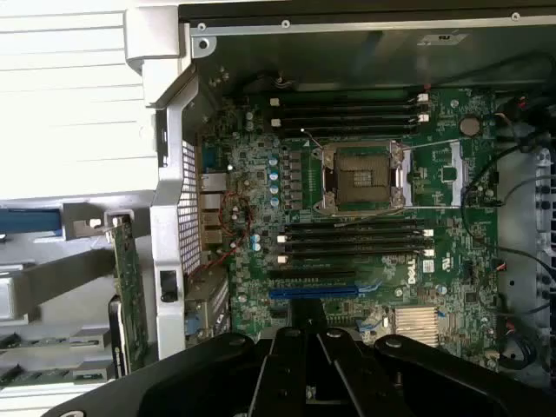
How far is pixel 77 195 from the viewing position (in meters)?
0.37

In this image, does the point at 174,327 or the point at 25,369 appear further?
the point at 25,369

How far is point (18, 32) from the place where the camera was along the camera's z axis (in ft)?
1.20

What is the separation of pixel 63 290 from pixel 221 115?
0.22m

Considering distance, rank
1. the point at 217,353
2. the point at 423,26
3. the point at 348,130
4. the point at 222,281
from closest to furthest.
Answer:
the point at 217,353 < the point at 423,26 < the point at 222,281 < the point at 348,130

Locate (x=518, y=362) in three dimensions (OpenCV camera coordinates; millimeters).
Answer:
(262, 164, 368)

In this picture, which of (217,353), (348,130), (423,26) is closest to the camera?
(217,353)

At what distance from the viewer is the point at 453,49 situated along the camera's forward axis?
10.50 inches

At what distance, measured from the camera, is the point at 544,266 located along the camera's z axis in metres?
0.37

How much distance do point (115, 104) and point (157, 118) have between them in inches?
7.40

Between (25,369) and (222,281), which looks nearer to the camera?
(222,281)

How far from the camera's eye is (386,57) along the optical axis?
27.7 centimetres

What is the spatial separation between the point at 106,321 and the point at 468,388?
1.246 ft

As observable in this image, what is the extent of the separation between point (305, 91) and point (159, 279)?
0.804 feet

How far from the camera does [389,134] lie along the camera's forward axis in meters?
0.36

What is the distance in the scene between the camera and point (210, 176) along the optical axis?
0.33 meters

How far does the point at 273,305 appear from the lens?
0.36m

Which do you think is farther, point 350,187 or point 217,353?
point 350,187

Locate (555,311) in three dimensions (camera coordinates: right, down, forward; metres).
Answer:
(0.297, 0.106, 0.361)

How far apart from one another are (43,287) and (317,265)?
247 mm

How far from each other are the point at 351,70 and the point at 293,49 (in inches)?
3.42

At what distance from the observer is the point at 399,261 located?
36.3 cm

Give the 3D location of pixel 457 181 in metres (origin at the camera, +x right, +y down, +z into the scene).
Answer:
(0.189, -0.033, 0.358)
